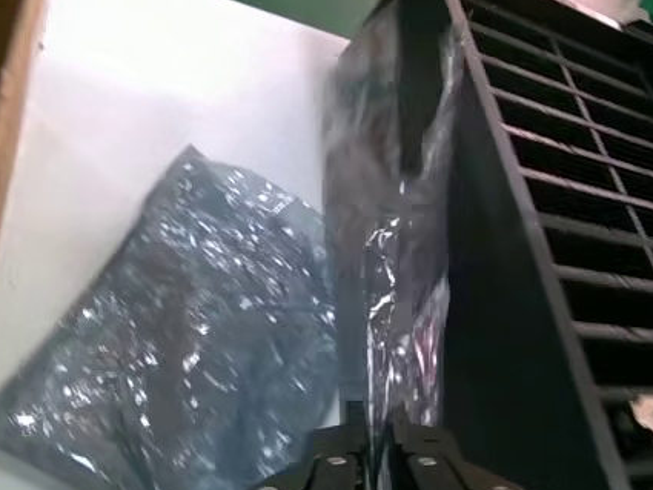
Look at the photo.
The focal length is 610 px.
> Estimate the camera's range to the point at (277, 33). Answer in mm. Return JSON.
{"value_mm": 544}
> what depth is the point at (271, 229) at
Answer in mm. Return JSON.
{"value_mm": 396}
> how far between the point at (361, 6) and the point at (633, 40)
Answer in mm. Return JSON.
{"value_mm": 1790}
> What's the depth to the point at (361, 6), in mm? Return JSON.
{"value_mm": 2174}
